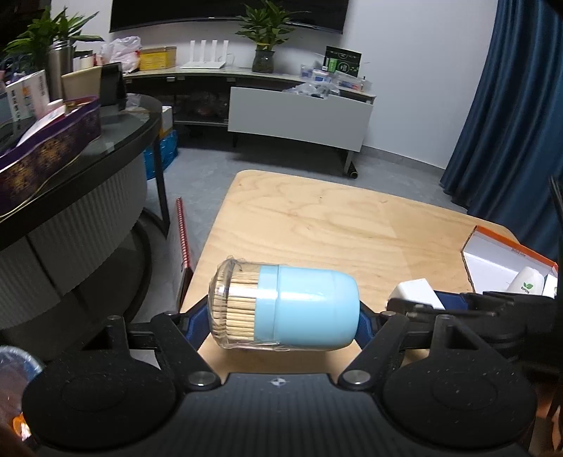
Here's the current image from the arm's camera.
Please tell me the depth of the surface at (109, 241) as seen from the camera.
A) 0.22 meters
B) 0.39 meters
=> B
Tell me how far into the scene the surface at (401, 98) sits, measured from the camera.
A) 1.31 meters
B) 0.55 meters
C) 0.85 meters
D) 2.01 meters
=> A
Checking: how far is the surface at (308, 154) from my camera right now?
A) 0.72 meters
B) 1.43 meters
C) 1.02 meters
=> B
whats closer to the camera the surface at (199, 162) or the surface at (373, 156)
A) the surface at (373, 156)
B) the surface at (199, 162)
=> B
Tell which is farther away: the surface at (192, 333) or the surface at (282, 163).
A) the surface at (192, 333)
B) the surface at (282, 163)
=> B
